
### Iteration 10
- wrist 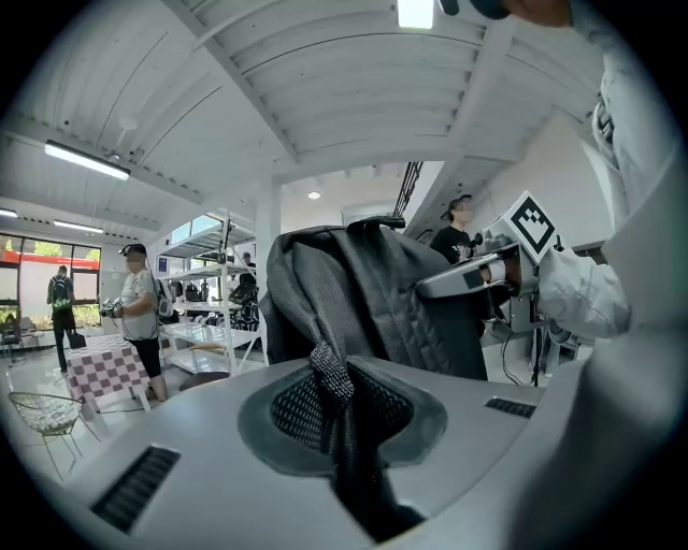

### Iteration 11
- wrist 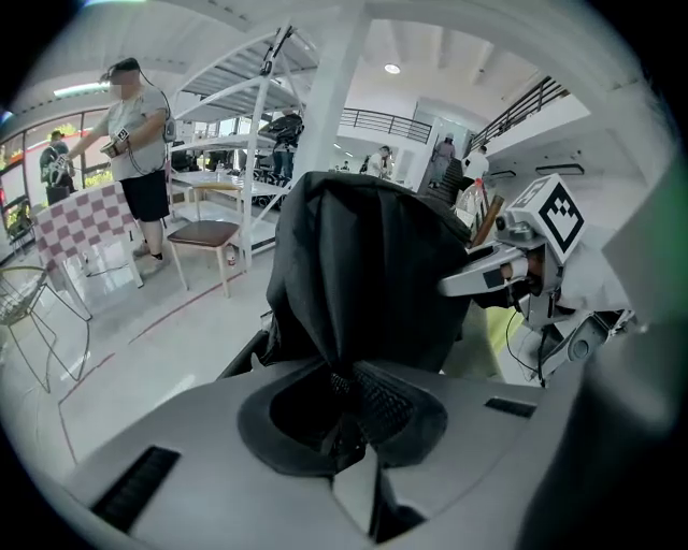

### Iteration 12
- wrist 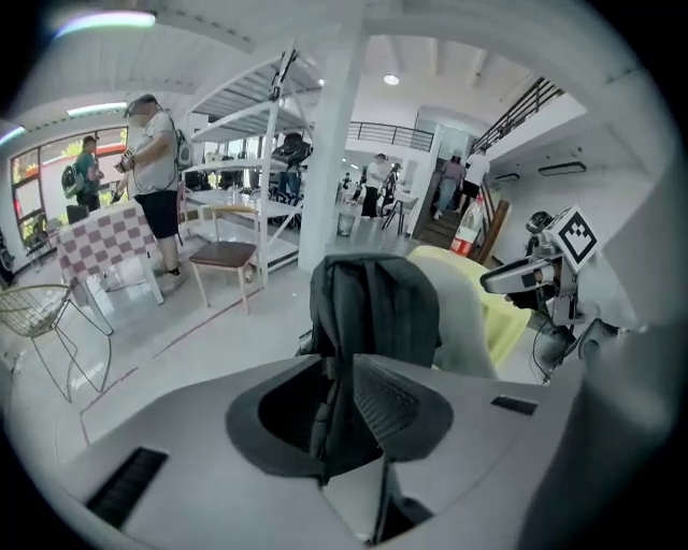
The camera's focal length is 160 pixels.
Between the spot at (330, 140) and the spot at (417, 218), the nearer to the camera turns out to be the spot at (330, 140).
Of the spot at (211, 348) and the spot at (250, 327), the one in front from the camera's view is the spot at (211, 348).
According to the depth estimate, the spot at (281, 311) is 4 ft from the camera.
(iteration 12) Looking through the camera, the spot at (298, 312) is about 4 ft away.
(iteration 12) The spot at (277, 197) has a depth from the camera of 6 ft.
